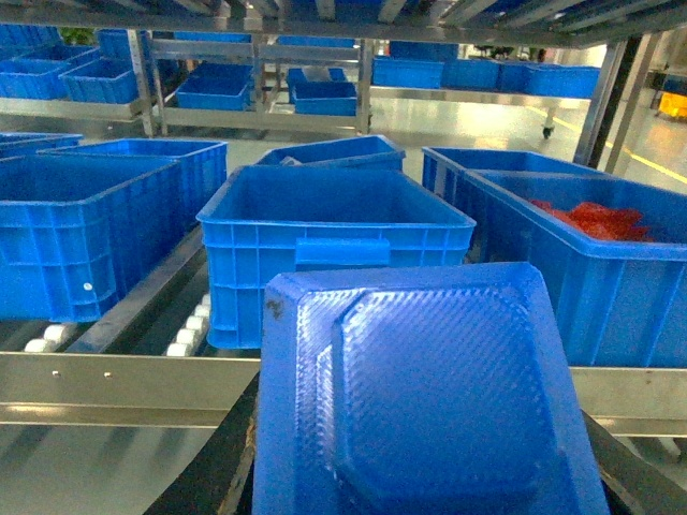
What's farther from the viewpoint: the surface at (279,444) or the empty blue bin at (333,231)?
The empty blue bin at (333,231).
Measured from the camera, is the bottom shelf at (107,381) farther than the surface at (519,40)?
No.
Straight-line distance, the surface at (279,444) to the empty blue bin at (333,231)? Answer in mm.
431 millimeters.
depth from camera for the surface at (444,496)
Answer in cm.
6.0 centimeters.
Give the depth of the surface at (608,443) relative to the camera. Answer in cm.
7.0 centimeters.
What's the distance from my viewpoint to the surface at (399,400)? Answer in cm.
6.4 centimeters.
